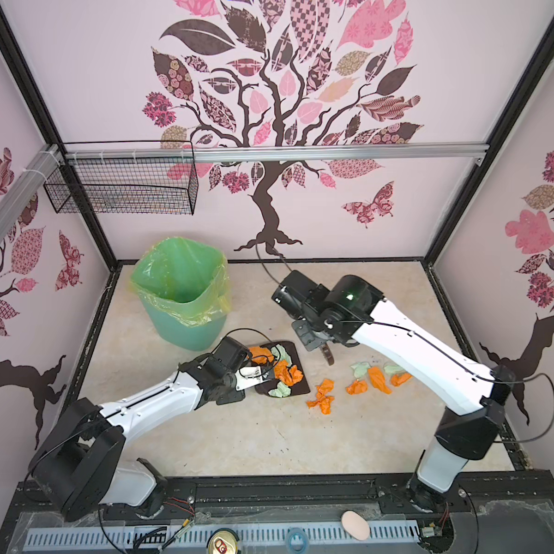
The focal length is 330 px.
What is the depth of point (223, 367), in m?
0.676
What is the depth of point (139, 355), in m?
0.994
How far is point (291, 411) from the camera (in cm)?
88.7
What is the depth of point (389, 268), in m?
1.213
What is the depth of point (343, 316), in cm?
46.9
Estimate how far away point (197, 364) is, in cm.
65.0
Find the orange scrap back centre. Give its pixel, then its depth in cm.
(322, 390), 90.1 cm
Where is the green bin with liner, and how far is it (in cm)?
(182, 285), 107.5 cm
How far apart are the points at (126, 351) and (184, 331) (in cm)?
28.1
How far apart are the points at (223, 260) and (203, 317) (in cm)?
16.0
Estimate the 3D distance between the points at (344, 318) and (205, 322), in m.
0.450
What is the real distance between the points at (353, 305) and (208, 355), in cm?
35.9
